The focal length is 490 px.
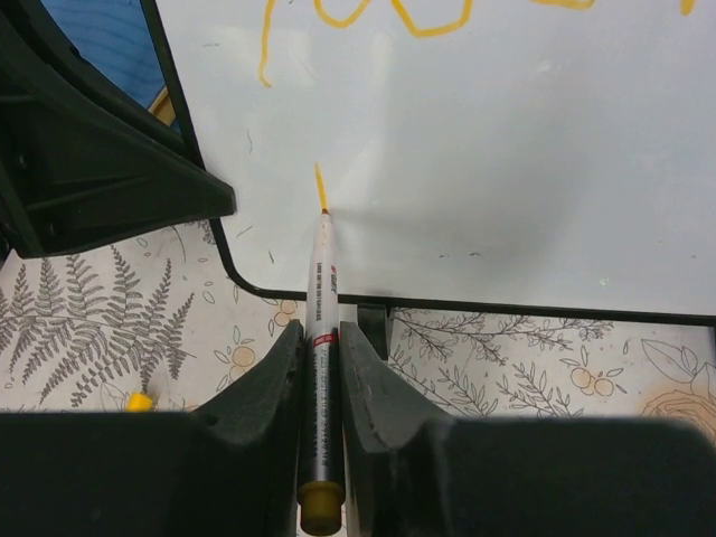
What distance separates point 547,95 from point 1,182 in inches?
7.50

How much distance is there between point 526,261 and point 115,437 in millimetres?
195

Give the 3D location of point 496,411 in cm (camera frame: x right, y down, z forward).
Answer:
(6.6, 6.9, 23.6)

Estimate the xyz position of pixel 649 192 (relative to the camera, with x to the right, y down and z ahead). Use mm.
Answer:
(104, -27, 179)

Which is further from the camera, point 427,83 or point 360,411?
point 427,83

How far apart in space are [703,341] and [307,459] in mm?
217

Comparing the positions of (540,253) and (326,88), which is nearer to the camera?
(326,88)

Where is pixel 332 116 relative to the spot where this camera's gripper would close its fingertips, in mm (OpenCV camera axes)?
(1, -77, 33)

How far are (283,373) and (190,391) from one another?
0.182 meters

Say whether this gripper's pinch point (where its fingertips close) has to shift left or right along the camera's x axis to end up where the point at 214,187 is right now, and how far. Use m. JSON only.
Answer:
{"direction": "left", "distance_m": 0.051}

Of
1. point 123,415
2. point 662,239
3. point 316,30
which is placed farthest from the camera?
point 662,239

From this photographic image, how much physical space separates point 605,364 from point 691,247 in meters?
0.071

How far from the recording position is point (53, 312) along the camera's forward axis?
284 mm

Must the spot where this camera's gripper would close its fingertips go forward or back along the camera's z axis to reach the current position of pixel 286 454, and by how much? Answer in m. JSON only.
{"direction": "back", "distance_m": 0.070}

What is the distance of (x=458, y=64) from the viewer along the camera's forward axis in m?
0.163

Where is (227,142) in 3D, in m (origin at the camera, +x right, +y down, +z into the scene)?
(-0.054, -0.052, 0.196)

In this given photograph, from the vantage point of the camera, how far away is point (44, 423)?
32mm

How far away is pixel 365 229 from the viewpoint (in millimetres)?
210

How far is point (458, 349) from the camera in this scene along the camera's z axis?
0.246m

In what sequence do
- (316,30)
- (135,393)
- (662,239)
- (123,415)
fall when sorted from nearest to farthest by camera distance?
(123,415) < (316,30) < (662,239) < (135,393)

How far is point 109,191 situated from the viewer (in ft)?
0.614

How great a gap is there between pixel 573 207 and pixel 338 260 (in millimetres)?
99

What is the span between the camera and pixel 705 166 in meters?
0.170

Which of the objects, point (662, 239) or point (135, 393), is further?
point (135, 393)

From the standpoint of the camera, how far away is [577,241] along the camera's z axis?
0.644 feet

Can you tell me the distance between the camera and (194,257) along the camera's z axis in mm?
282

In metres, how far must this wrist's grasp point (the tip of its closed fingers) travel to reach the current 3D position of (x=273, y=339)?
0.119
